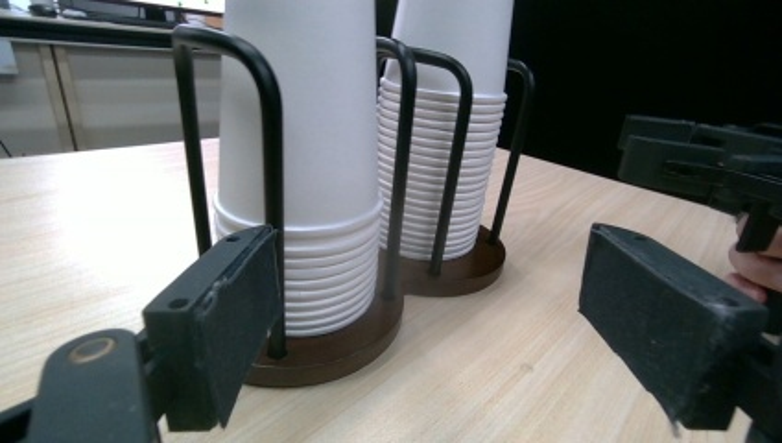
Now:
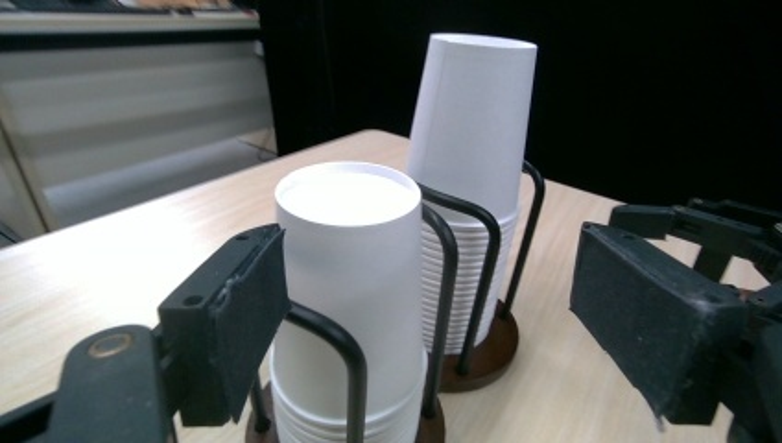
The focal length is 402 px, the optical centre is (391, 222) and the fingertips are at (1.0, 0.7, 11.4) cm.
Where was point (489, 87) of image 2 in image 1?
out of view
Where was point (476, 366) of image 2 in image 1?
[451, 273]
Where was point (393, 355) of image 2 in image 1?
[347, 169]
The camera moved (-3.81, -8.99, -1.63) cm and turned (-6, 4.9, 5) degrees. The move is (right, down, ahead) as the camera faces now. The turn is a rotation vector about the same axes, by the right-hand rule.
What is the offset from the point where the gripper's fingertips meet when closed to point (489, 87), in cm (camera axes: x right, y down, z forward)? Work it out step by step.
Same point in image 1: out of view, so can't triangulate
Estimated depth ≈ 18.6 cm
Right of the camera = (x - centre x) · depth / focal length = (489 - 391) · 18.6 / 402 = 4.5 cm
Down from the camera = (y - centre y) · depth / focal length = (87 - 222) · 18.6 / 402 = -6.2 cm
Offset = (right, down, depth) - fingertips = (4.5, -6.2, 18.6) - (1.0, 0.7, 11.4) = (3.5, -6.9, 7.2) cm
Would closing now pinch that exact spot? no
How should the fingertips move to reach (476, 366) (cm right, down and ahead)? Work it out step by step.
Same point in image 1: (451, 273)
Lens distortion: small
Corrected for the turn = (451, 273) rotated by (6, -4.9, -5) degrees = (418, 227)
Shift in y = 227 - 366 = -139 px
Pixels from centre = 227 - 222 = 5 px
Depth = (focal length · move down - pixels from centre · move ahead) / shift = (402 · (-8.99) - 5 · (-1.63)) / (-139) = (-3613.98 - (-8.15)) / (-139) = -3605.83 / (-139) = 25.9 cm
Right of the camera = (x - centre x) · depth / focal length = (476 - 391) · 25.9 / 402 = 5.5 cm
Down from the camera = (y - centre y) · depth / focal length = (366 - 222) · 25.9 / 402 = 9.3 cm
Offset = (right, down, depth) - fingertips = (5.5, 9.3, 25.9) - (1.0, 0.7, 11.4) = (4.5, 8.6, 14.5) cm
Would closing now pinch that exact spot? no
